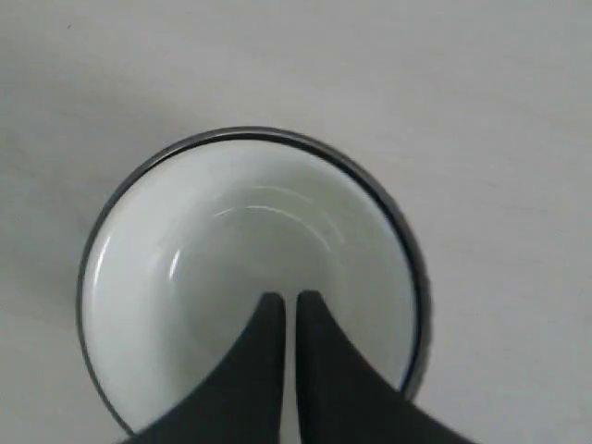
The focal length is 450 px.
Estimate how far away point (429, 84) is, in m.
0.266
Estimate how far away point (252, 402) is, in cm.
7.0
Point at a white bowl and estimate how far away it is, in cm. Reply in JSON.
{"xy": [239, 213], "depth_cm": 22.0}
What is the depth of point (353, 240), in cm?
19.7
